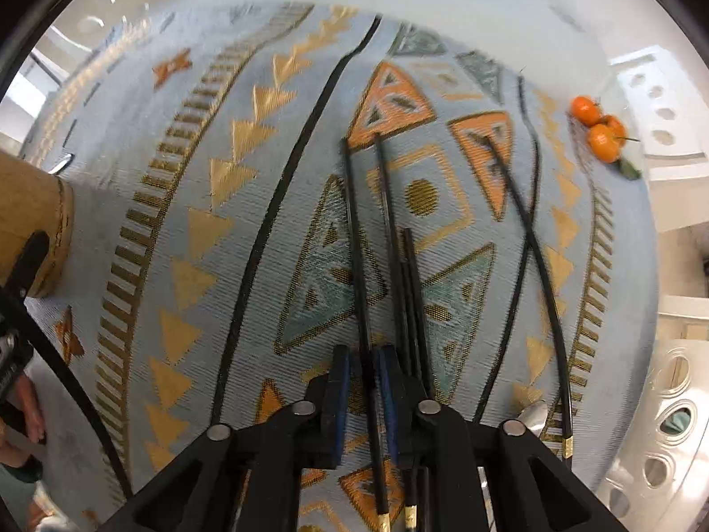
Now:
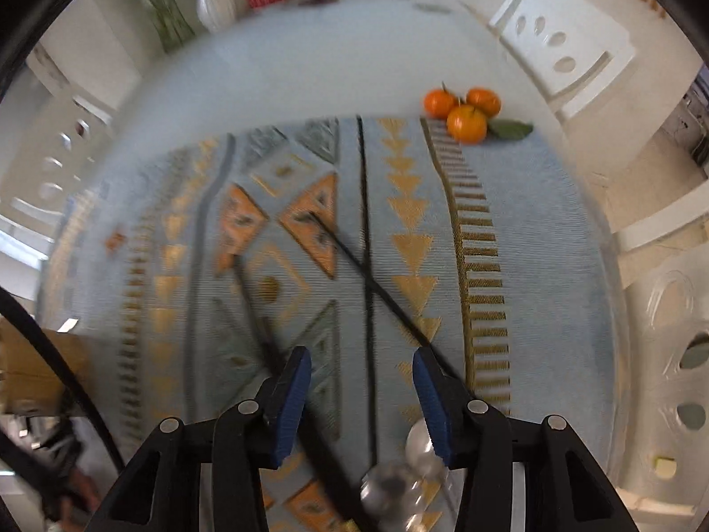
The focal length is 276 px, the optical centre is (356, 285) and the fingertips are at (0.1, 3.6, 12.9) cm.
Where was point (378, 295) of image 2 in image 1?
[534, 258]
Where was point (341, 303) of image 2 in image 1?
[498, 250]
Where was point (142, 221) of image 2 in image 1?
[229, 51]
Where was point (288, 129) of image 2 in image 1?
[448, 46]
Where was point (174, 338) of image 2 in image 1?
[234, 212]
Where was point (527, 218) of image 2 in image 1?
[628, 250]
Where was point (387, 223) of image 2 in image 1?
[551, 191]
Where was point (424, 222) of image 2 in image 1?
[576, 209]
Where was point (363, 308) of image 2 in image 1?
[518, 266]
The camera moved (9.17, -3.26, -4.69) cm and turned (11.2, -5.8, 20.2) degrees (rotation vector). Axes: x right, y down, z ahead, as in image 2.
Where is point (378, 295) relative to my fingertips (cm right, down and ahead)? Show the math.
In image 1: (534, 258)
Lens distortion: too large to triangulate
Estimated depth ~ 17.3 cm
Right of the camera = (x - centre x) * depth / focal length = (378 - 356) * 17.3 / 276 = 1.4 cm
Down from the camera = (y - centre y) * depth / focal length = (295 - 285) * 17.3 / 276 = 0.6 cm
From the fingertips = (right, down, depth) - fingertips = (1.4, 0.6, 17.3) - (0.1, 3.6, 12.9) = (1.3, -3.0, 4.4) cm
Between the fingers? no
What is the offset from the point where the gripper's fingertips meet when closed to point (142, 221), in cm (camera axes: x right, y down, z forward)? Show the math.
In image 1: (229, 51)
Lens distortion: too large to triangulate
Estimated depth ~ 20.6 cm
Right of the camera ~ -21.1 cm
Down from the camera ~ -6.3 cm
From the fingertips = (right, down, depth) - fingertips = (-21.1, -6.3, 20.6) - (0.1, 3.6, 12.9) = (-21.2, -9.9, 7.7) cm
Between the fingers? no
